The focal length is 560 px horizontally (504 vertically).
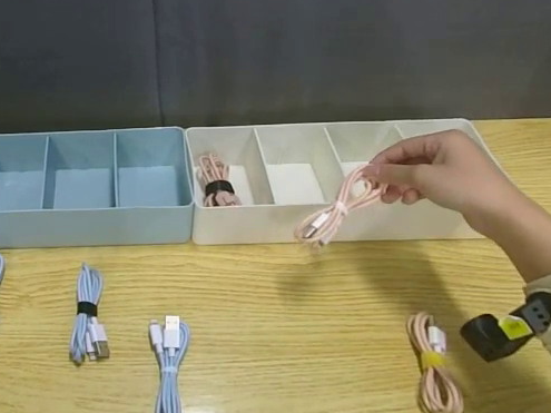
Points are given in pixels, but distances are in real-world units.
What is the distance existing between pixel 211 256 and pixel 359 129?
0.21m

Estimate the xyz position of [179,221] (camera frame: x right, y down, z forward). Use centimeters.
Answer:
(-9.0, 1.8, 54.0)

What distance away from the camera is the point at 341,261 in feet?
1.90

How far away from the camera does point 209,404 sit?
0.47 m

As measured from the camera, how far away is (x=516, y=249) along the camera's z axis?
434 mm

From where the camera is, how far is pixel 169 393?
1.486 feet

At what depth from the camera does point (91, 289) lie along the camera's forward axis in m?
0.49

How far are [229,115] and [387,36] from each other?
18.7cm

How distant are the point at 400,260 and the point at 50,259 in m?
0.33

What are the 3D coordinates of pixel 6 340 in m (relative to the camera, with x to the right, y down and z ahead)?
(-0.228, 0.132, 0.463)

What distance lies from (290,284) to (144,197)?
167 mm

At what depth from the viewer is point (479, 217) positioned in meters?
0.45

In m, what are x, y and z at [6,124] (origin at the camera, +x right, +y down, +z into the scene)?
(-0.306, -0.101, 0.594)

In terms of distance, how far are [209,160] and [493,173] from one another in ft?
0.83

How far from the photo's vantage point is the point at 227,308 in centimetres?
52.5

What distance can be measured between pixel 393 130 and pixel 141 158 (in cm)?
26.1

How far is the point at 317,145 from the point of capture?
628mm

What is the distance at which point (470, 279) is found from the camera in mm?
590
